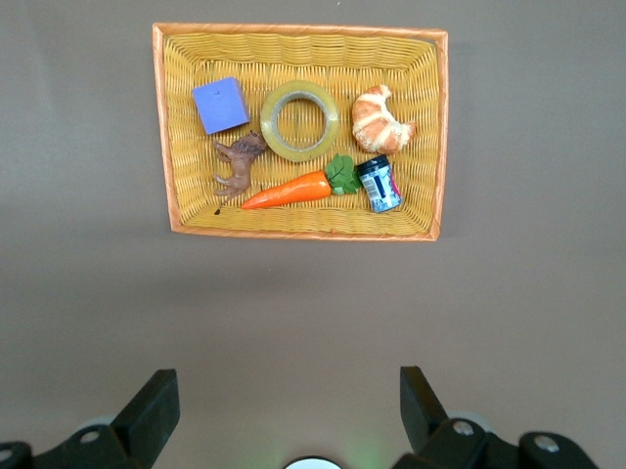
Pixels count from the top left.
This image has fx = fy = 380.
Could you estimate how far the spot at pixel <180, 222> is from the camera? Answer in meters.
Roughly 0.55 meters.

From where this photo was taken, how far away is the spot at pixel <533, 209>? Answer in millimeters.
Around 593 millimeters.

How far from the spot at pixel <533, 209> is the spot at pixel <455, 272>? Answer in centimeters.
I'd say 16 centimeters.

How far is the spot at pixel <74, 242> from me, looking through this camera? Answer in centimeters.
The depth is 61 centimeters.

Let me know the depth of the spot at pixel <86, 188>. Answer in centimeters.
It's about 60 centimeters away.

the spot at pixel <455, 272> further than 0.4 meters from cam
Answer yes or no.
Yes.

